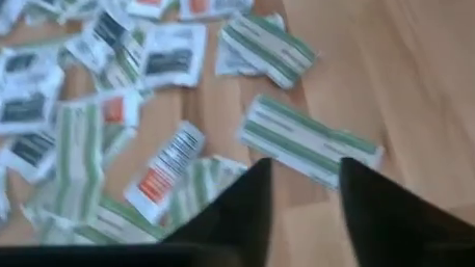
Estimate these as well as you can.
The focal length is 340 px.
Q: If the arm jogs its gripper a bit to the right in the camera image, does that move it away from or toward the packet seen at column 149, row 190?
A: away from
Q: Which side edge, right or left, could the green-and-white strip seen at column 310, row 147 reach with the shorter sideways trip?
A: right
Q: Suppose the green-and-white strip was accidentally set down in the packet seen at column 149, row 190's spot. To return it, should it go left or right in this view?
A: right
